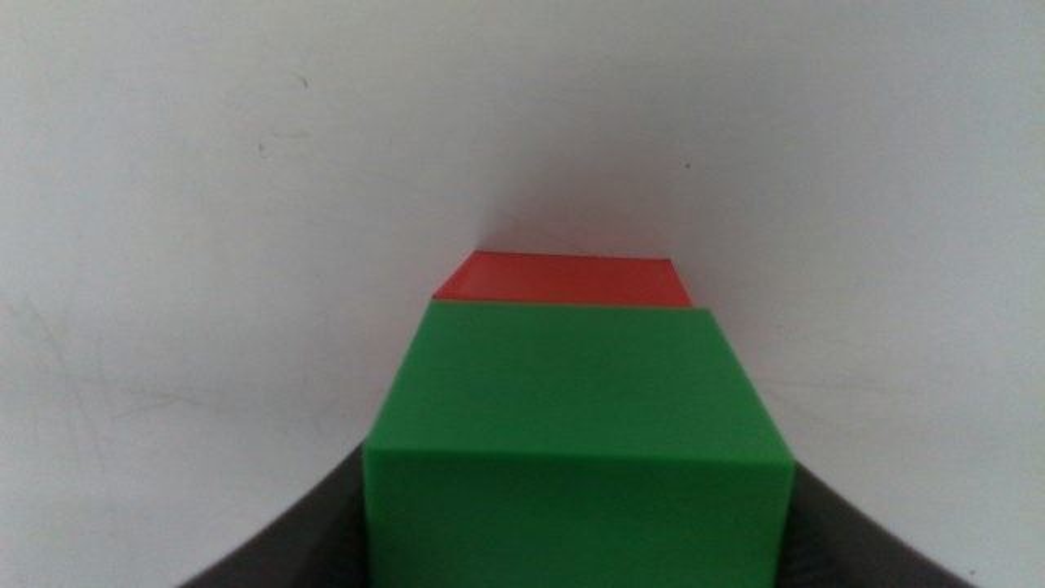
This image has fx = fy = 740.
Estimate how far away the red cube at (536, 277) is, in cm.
16.7
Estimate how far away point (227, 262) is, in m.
0.189
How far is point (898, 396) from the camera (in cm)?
18.3
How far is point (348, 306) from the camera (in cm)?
19.1
